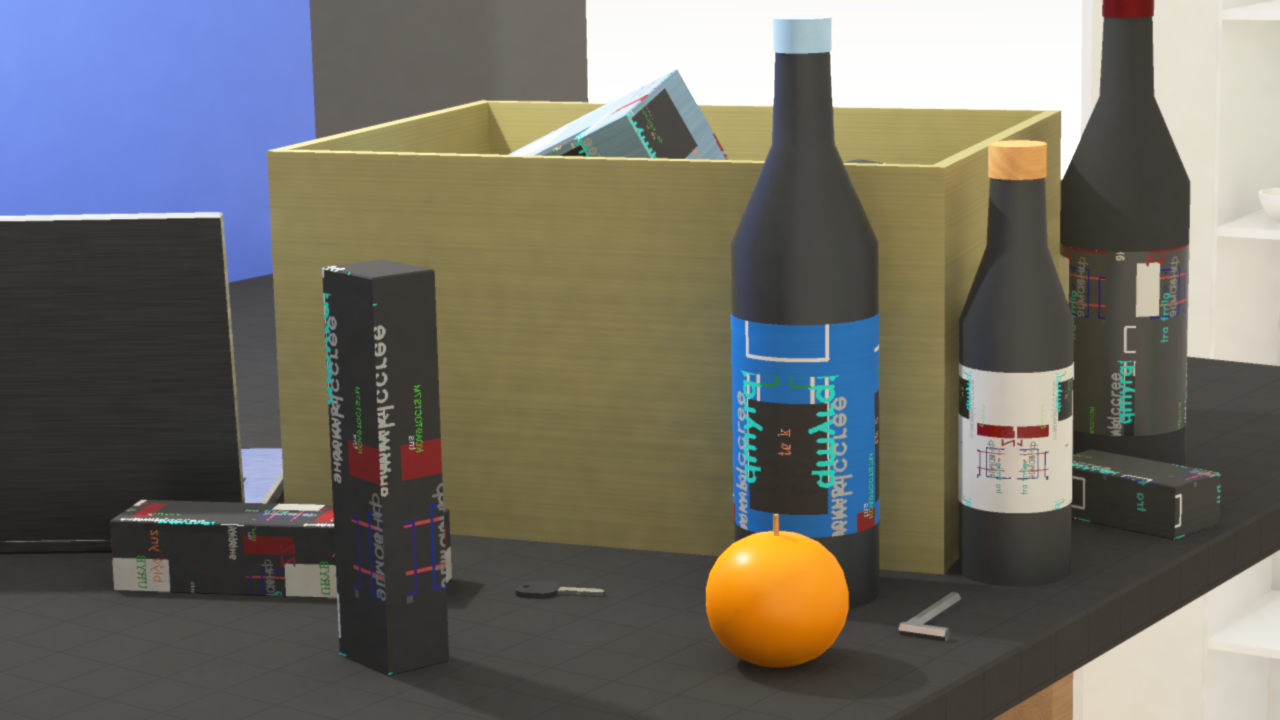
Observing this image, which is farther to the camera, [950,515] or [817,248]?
[950,515]

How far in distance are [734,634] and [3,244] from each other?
0.477 m

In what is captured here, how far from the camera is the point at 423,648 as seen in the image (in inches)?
48.37

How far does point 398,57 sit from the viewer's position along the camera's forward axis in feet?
10.782

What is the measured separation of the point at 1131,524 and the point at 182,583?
531 mm

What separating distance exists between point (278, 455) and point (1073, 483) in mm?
505

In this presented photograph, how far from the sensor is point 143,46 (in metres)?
2.255

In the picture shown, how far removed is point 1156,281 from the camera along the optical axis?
4.884 ft

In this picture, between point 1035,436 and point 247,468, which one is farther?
point 247,468

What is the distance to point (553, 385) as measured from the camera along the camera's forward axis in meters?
1.431

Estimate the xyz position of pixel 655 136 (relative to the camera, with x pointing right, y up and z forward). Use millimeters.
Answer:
(9, 129, 1470)

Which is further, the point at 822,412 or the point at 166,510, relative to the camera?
the point at 166,510

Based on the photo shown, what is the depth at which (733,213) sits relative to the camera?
4.506 ft

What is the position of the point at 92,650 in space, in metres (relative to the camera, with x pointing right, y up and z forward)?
(-0.273, -0.145, 1.269)

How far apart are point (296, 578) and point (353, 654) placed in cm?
12.0

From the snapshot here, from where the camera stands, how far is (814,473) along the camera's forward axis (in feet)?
4.236

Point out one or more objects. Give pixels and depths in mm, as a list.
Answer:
- hex key (928,616): 1281 mm

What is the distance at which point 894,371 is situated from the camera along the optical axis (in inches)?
53.46
